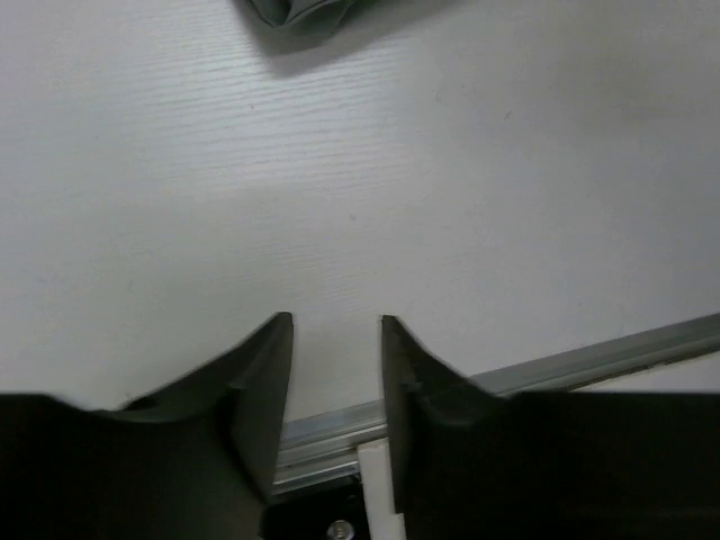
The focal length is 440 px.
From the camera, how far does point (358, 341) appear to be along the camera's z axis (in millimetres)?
310

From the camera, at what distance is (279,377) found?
0.125 metres

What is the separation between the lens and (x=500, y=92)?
0.304m

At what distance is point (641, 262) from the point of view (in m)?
0.353

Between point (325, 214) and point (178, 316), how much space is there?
0.116 metres

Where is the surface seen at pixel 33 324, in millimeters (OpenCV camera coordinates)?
(-194, 31, 263)

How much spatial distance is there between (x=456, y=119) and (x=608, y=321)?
206 mm

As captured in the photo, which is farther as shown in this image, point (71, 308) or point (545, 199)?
point (545, 199)

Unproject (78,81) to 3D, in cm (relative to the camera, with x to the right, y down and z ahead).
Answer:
(-15.8, -11.0, 25.0)

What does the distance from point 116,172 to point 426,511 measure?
0.869 feet

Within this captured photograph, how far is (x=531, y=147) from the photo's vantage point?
316 mm

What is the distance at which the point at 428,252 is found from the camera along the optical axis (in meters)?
0.312

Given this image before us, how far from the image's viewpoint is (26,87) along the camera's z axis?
0.244m

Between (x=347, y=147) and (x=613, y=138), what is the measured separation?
20.5 cm

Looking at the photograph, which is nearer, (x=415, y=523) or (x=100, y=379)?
(x=415, y=523)

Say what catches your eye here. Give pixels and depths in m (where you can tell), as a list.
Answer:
- clothing (298,11)
- metal rail (608,359): 0.358 m

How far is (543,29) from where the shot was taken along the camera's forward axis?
0.303 metres

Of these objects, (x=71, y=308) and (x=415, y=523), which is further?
(x=71, y=308)
